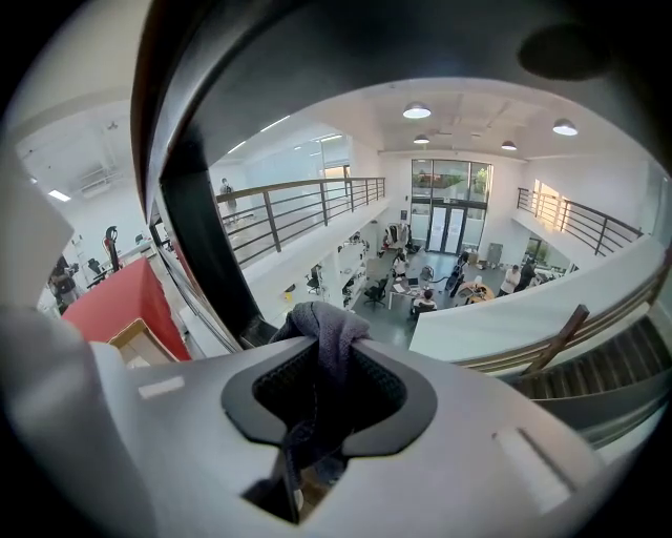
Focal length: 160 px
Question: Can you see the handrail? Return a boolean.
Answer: true

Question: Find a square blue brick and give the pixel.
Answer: I'd need a view that shows the square blue brick, and this one doesn't.

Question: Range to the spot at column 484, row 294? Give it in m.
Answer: 2.92 m

